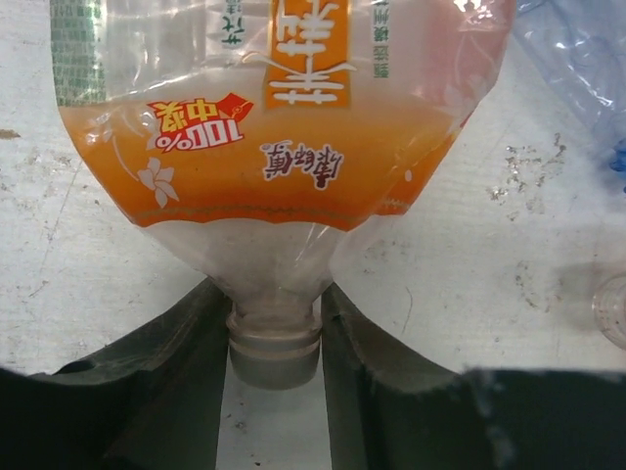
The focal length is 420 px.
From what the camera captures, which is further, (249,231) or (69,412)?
(249,231)

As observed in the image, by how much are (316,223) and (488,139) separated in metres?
0.097

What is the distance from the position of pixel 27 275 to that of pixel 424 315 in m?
0.145

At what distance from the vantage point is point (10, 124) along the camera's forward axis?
0.133 meters

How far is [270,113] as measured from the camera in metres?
0.102

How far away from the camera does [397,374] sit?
0.069 metres

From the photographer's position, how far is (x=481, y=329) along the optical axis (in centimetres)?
17.2

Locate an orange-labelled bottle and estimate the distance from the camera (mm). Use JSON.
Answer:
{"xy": [266, 147], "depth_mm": 101}

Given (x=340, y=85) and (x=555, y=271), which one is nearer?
(x=340, y=85)

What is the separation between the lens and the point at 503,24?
113 millimetres

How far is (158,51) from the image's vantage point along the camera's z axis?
0.335 ft

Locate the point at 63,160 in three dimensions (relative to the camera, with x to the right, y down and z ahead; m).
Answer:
(-0.084, -0.025, 0.137)

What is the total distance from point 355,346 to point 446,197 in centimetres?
9.7

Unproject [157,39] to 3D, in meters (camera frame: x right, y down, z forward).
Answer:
(-0.038, -0.048, 0.102)

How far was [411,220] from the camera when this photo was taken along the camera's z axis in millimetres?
163

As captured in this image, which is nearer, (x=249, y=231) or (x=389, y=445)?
(x=389, y=445)

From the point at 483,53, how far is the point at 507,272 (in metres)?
0.093

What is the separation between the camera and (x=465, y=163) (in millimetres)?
166
